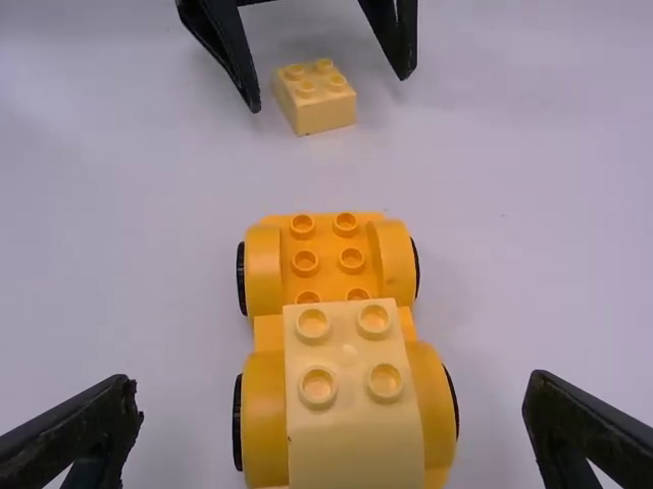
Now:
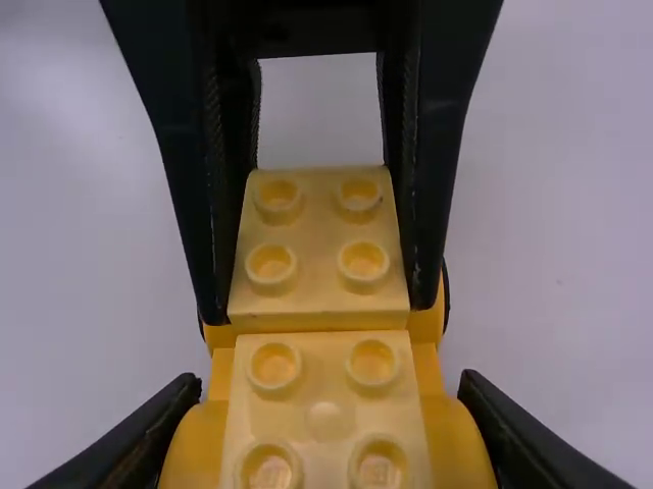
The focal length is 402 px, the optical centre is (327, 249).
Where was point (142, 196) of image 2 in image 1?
[179, 179]
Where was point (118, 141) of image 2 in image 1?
[143, 133]
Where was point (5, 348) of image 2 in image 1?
[109, 301]
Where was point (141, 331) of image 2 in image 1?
[211, 279]
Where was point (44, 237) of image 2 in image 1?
[107, 218]
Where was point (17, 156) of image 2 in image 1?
[56, 152]
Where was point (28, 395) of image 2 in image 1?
[140, 330]
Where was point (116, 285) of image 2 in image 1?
[181, 249]
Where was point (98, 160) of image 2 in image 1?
[131, 151]
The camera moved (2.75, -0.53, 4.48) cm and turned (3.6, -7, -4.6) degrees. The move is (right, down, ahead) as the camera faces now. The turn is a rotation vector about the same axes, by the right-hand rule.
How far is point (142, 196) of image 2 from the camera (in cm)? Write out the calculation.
Same point in image 1: (179, 179)
Lens distortion: small
With the camera's turn undone = (179, 179) rotated by (-3.6, 7, 4.6) degrees = (238, 198)
Disparity in x = 238 - 142 = 96 px
Pixels from centre = 238 - 327 = -89 px
Depth = (focal length × move right - pixels from centre × move ahead) / disparity = (402 × 2.75 - (-89) × 4.48) / 96 = (1105.5 - (-398.72)) / 96 = 1504.22 / 96 = 15.7 cm
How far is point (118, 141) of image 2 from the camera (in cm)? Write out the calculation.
Same point in image 1: (143, 133)
Lens distortion: small
With the camera's turn undone = (143, 133) rotated by (-3.6, 7, 4.6) degrees = (210, 153)
Disparity in x = 210 - 118 = 92 px
Pixels from centre = 210 - 327 = -117 px
Depth = (focal length × move right - pixels from centre × move ahead) / disparity = (402 × 2.75 - (-117) × 4.48) / 92 = (1105.5 - (-524.16)) / 92 = 1629.66 / 92 = 17.7 cm
